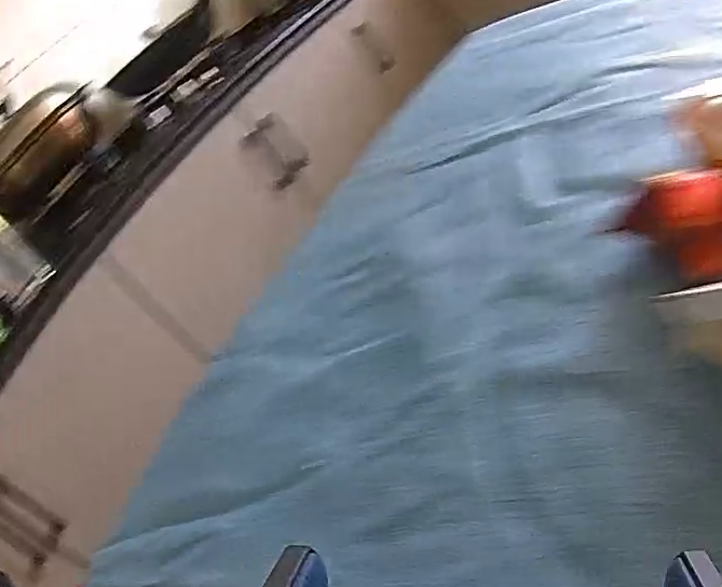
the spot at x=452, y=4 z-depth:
5.3 ft
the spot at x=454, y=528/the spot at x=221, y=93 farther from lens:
the spot at x=221, y=93
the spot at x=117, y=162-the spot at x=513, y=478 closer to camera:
the spot at x=513, y=478
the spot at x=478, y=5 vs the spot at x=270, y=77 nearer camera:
the spot at x=270, y=77
